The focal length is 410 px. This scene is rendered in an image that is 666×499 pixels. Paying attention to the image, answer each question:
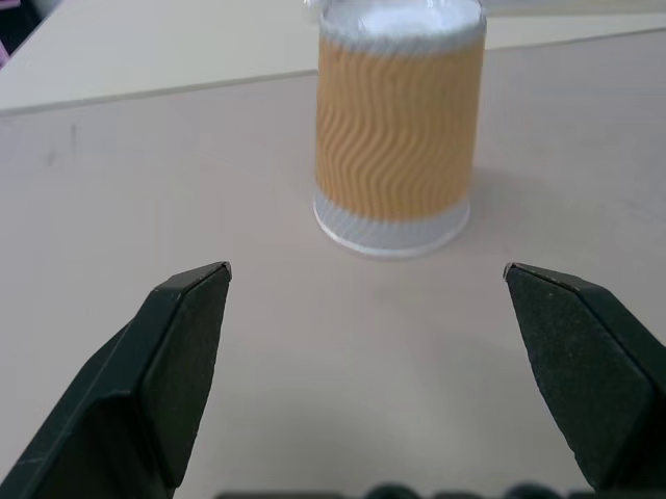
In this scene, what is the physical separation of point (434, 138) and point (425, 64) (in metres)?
0.03

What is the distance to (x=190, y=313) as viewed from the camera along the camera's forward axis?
7.5 centimetres

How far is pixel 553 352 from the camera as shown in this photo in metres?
0.08

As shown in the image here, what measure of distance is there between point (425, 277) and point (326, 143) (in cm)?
7.2

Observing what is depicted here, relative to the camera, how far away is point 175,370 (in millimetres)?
68

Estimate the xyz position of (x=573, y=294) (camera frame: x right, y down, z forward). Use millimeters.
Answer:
(46, 8, 77)

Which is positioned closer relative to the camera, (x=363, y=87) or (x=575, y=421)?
(x=575, y=421)

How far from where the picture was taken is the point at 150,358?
6.2cm

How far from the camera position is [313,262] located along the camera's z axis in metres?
0.19

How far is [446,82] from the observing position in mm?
145

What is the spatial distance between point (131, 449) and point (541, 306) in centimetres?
8.3

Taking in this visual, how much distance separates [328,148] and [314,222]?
47mm

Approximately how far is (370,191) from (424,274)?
0.04 metres

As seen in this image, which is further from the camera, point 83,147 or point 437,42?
point 83,147

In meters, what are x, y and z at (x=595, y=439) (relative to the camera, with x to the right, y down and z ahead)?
(0.044, 0.032, 0.068)

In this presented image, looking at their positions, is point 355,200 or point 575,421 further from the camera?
point 355,200

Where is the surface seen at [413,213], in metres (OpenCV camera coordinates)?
(0.034, -0.016, 0.175)

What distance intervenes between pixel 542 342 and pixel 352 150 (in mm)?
102

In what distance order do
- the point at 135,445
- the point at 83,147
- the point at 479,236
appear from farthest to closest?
the point at 83,147
the point at 479,236
the point at 135,445

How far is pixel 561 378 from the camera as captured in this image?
0.08 meters

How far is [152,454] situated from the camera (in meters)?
0.07

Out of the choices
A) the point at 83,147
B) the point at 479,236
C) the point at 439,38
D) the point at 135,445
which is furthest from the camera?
the point at 83,147

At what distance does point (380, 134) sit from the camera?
0.15 m
